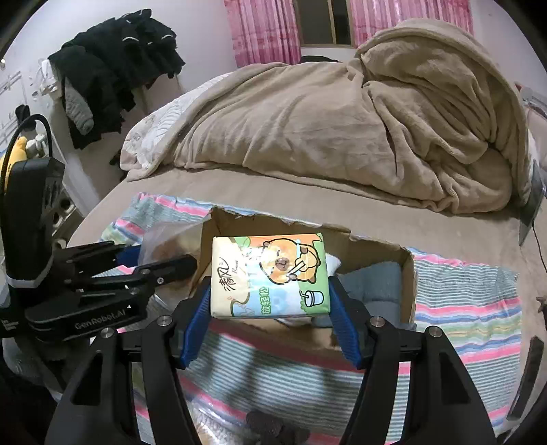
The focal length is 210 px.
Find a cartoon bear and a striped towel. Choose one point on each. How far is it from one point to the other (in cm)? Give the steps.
Cartoon bear: at (285, 262), depth ≈ 10.8 cm
Striped towel: at (238, 374), depth ≈ 18.5 cm
Offset in the image plane ≈ 14.9 cm
Depth offset = 18.5 − 10.8 = 7.7 cm
Distance = √(offset in the image plane² + depth offset²) = √(14.9² + 7.7²) = 16.8 cm
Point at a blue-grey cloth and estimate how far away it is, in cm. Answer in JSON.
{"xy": [376, 284], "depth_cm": 19.6}
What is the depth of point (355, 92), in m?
0.37
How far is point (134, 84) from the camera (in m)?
1.01
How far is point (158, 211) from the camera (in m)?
0.39
